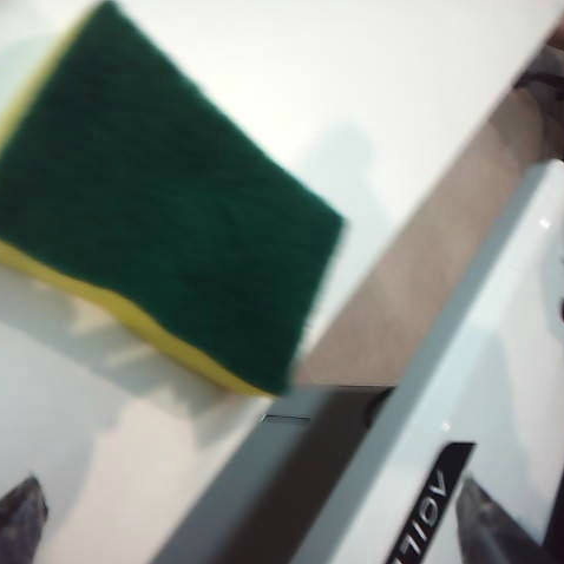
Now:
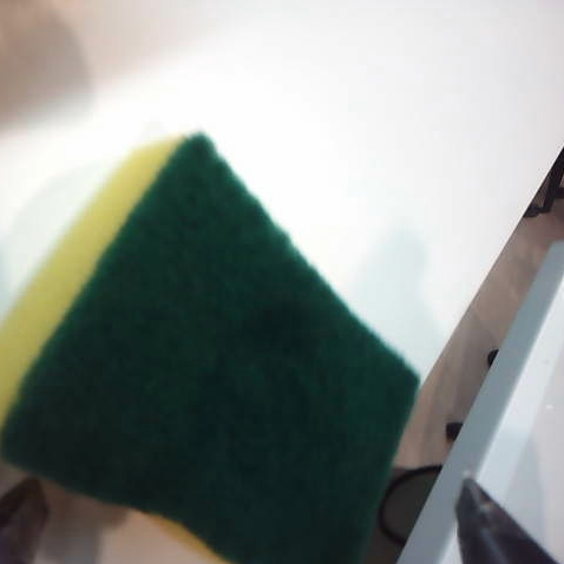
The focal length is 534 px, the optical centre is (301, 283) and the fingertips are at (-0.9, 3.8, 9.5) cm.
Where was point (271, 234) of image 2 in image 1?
[183, 84]
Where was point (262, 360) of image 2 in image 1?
[190, 191]
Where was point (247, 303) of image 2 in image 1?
[169, 141]
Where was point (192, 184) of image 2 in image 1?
[109, 39]
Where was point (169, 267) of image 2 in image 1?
[95, 102]
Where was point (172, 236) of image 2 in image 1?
[95, 78]
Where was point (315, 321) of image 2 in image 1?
[238, 164]
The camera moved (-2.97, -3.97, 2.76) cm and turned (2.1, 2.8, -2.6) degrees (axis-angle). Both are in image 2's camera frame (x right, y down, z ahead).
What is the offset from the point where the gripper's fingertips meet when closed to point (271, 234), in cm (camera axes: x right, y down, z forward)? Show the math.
Same point in image 1: (183, 84)
Lens distortion: small
Without the rotation = (183, 84) rotated by (-2.1, -2.8, 2.6) degrees = (166, 98)
Parallax in y = 98 − 234 = -136 px
Pixels from centre = 98 − 283 = -185 px
Depth = (focal length × move down − pixels from centre × move ahead) / parallax = (534 × (-3.97) − (-185) × 2.76) / (-136) = (-2119.98 − (-510.6)) / (-136) = -1609.38 / (-136) = 11.8 cm
Right of the camera = (x − centre x) × depth / focal length = (271 − 301) × 11.8 / 534 = -0.7 cm
Down from the camera = (y − centre y) × depth / focal length = (234 − 283) × 11.8 / 534 = -1.1 cm
From the fingertips = (right, down, depth) − fingertips = (-0.7, -1.1, 11.8) − (-0.9, 3.8, 9.5) = (0.2, -4.9, 2.3) cm
Between the fingers? no
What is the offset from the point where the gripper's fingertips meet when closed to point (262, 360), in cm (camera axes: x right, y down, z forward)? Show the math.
Same point in image 1: (190, 191)
Lens distortion: small
Without the rotation = (190, 191) rotated by (-2.1, -2.8, 2.6) degrees = (167, 205)
Parallax in y = 205 − 360 = -155 px
Pixels from centre = 205 − 283 = -78 px
Depth = (focal length × move down − pixels from centre × move ahead) / parallax = (534 × (-3.97) − (-78) × 2.76) / (-155) = (-2119.98 − (-215.28)) / (-155) = -1904.7 / (-155) = 12.3 cm
Right of the camera = (x − centre x) × depth / focal length = (262 − 301) × 12.3 / 534 = -0.9 cm
Down from the camera = (y − centre y) × depth / focal length = (360 − 283) × 12.3 / 534 = 1.8 cm
From the fingertips = (right, down, depth) − fingertips = (-0.9, 1.8, 12.3) − (-0.9, 3.8, 9.5) = (0.0, -2.0, 2.8) cm
Between the fingers? no
